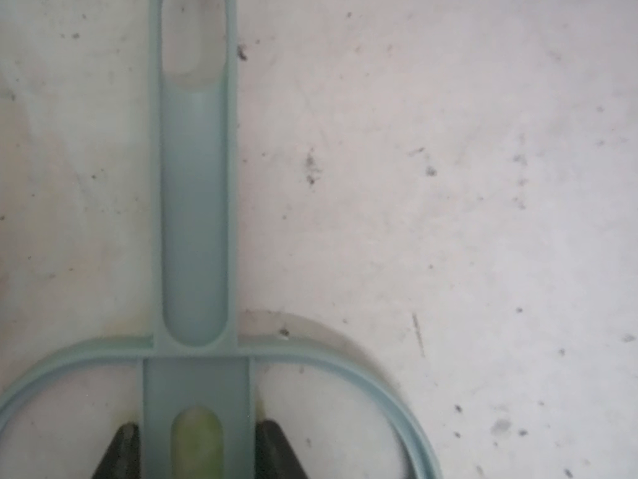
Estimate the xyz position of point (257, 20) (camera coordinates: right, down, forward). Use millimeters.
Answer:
(-14, -46, 92)

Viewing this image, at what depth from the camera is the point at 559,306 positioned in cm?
11.6

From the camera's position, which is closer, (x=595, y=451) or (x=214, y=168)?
(x=214, y=168)

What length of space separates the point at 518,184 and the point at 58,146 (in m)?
0.106

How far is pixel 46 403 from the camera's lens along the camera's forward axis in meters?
0.086

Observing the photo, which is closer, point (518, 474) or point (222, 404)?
point (222, 404)

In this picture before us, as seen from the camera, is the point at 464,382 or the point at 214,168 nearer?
the point at 214,168

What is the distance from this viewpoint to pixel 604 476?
122 mm

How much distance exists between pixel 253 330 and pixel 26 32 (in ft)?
0.271

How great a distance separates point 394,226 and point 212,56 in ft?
0.182

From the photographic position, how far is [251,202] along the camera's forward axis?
9.5 centimetres

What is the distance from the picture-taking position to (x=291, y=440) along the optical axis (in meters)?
0.102

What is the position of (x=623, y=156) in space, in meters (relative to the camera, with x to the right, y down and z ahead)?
(0.066, -0.018, 0.117)

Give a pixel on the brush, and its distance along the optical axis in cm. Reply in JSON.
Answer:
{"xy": [193, 177], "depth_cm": 8.7}

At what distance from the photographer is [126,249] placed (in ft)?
0.290

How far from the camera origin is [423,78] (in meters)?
0.103

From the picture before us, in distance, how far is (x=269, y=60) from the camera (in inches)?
3.69

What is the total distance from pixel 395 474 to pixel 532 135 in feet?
0.261
